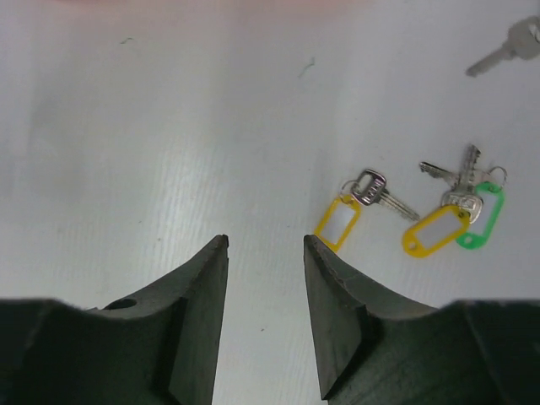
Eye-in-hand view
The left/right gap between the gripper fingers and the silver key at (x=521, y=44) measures one hundred seventy millimetres right.
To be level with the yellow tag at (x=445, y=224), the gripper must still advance fifty-three millimetres.
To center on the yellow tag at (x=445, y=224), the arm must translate right.
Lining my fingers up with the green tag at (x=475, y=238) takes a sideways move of one hundred forty-eight millimetres right.
